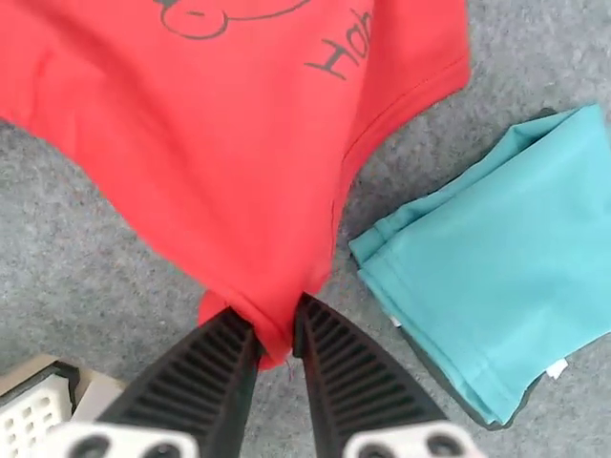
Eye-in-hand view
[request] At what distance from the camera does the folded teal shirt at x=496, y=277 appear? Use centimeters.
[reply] 25.9cm
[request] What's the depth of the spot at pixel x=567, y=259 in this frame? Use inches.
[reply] 10.5in
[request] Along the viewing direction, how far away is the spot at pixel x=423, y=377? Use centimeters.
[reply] 30.6cm
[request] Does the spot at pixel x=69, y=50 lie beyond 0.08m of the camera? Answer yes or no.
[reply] Yes
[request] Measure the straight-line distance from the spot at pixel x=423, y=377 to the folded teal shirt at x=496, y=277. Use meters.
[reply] 0.095m
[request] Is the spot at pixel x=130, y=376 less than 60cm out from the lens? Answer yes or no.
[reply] Yes
